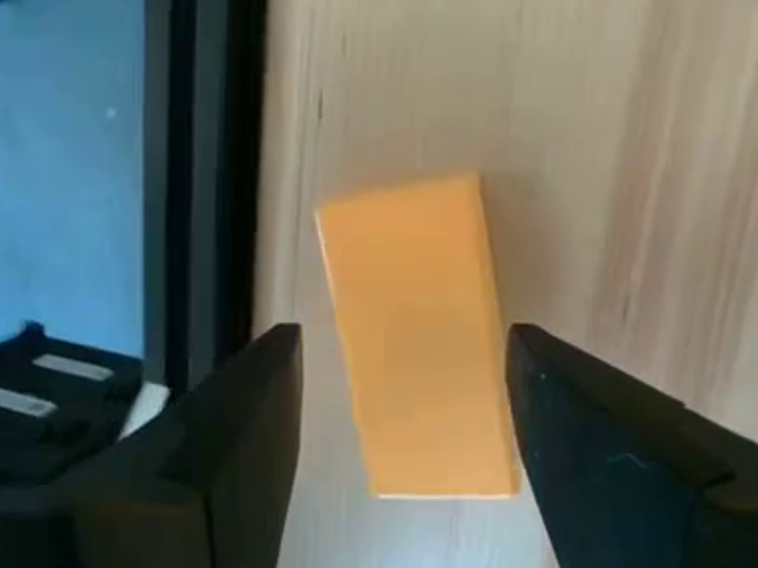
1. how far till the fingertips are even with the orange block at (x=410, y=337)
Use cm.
1.0 centimetres
